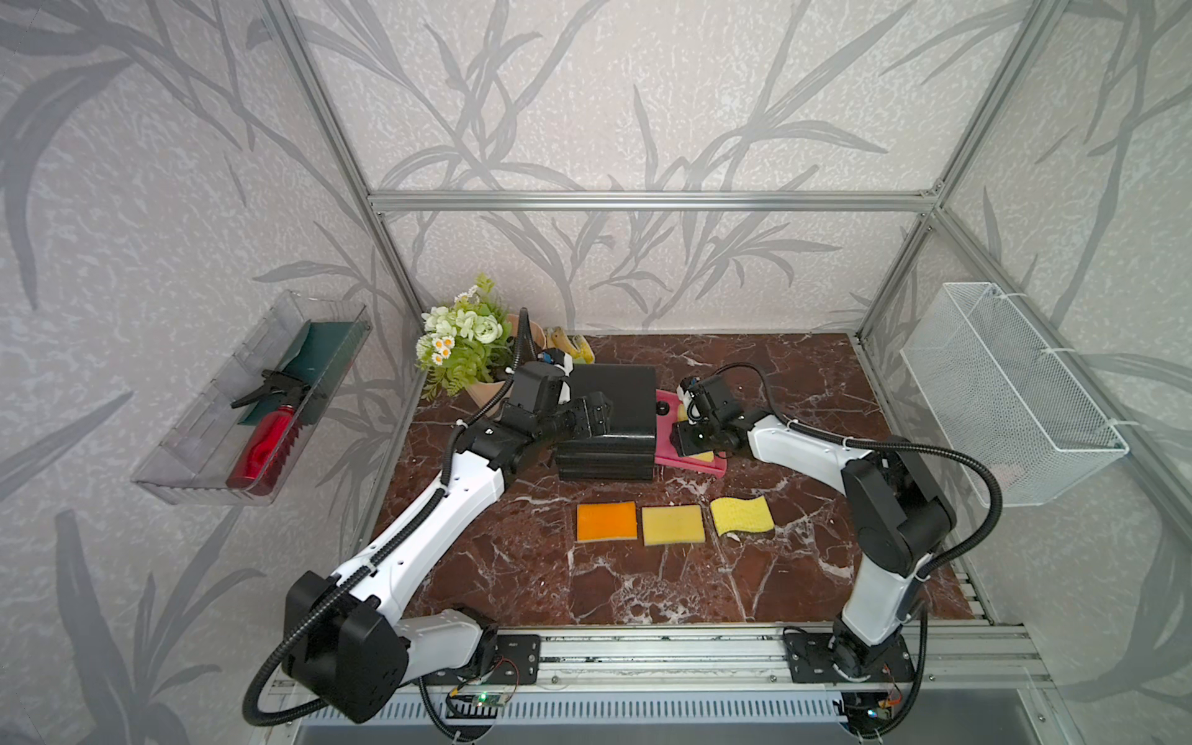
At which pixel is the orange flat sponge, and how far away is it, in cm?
(596, 522), 89.4 cm
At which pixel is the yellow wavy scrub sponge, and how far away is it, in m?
(729, 513), 0.895 m
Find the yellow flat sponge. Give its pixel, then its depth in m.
(675, 524), 0.884 m
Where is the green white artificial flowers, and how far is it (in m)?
(461, 343), 0.811 m
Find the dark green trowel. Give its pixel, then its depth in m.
(323, 347), 0.781 m
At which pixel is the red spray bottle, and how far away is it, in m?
(270, 439), 0.612 m
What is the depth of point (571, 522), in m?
0.902
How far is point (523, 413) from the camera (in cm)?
59.0
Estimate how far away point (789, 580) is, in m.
0.836
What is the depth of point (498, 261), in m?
1.098
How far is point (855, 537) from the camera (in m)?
0.533
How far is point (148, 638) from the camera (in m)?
0.547
